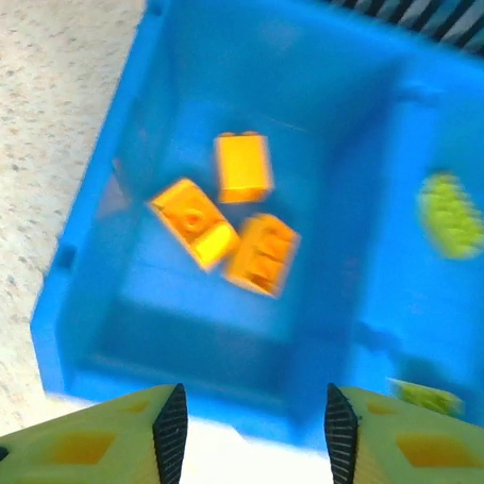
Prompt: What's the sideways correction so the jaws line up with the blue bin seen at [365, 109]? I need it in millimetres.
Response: 69 millimetres right

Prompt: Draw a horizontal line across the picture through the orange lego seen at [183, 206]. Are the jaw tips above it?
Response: No

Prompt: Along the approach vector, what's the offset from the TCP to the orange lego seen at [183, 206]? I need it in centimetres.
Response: 19.8 centimetres

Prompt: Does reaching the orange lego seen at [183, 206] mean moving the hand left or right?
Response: Left

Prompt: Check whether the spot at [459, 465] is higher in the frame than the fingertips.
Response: No

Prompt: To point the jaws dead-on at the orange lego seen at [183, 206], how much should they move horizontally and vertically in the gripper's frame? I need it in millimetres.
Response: 51 millimetres left; 26 millimetres down

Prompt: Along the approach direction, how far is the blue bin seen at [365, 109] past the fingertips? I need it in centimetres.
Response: 21.8 centimetres

